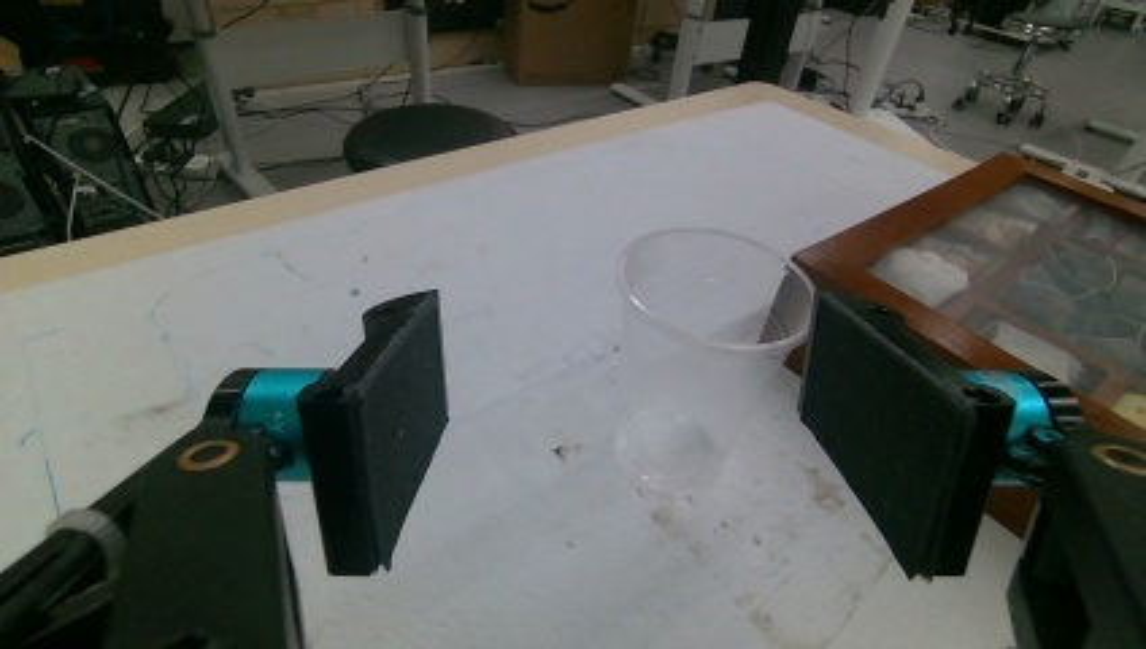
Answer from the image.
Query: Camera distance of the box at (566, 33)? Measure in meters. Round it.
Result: 2.4 metres
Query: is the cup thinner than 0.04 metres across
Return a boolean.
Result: false
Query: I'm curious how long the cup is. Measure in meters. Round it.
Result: 0.1 metres
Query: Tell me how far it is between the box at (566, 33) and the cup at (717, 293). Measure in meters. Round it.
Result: 2.5 metres
